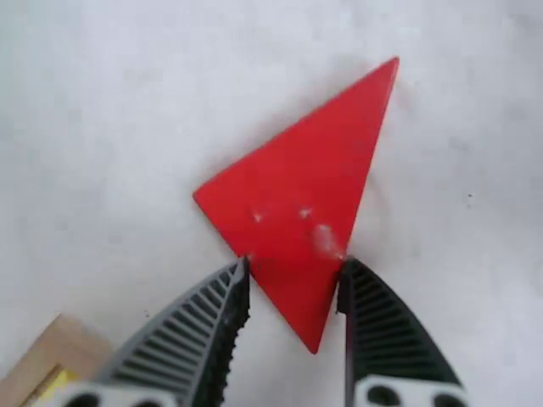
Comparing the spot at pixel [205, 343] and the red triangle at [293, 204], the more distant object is the red triangle at [293, 204].
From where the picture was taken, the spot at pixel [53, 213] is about 12 centimetres away.
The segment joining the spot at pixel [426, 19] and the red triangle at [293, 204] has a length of 6 centimetres.
